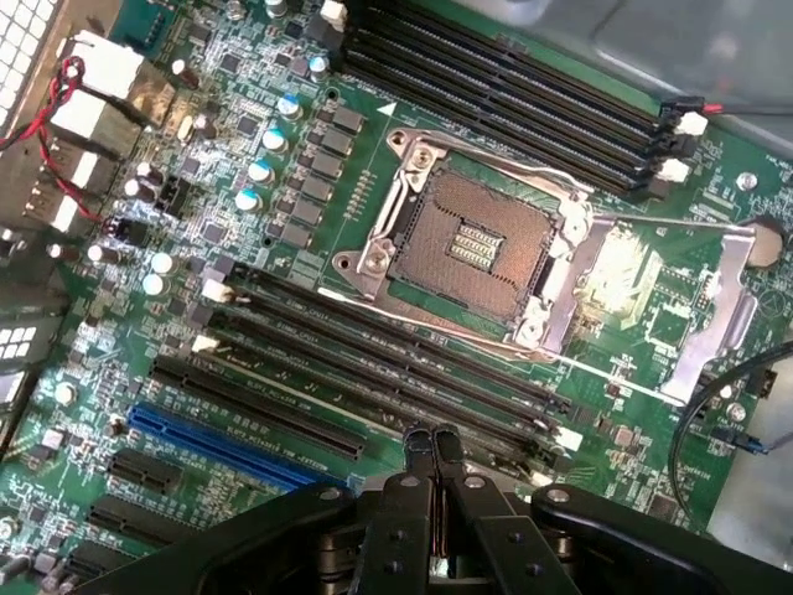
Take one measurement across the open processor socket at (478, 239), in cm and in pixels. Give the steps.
Actual size ≈ 8.1 cm
Endpoints: (381, 208), (569, 269)
Size in the image = √((569 − 381)² + (269 − 208)²) = 198 px
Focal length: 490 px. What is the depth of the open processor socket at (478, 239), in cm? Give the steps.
Depth = focal length × actual size / size in the image = 490 × 8.1 / 198 = 20.0 cm
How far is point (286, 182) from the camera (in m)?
0.199
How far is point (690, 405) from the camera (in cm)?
19.2
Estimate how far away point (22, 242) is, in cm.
17.9
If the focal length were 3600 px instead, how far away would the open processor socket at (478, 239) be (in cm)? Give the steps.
Depth = focal length × actual size / size in the image = 3600 × 8.1 / 198 = 147.3 cm
